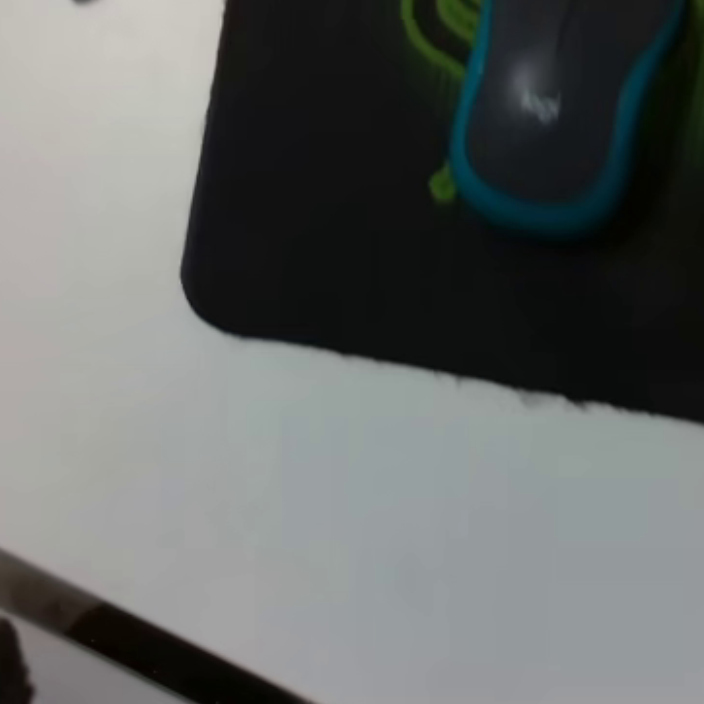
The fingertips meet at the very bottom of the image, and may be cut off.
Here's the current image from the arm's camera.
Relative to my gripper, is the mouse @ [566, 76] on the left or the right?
For the mouse @ [566, 76], it's right.

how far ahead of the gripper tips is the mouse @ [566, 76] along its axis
That'd be 0.247 m.

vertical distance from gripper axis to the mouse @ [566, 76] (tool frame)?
The mouse @ [566, 76] is 0.031 m up.

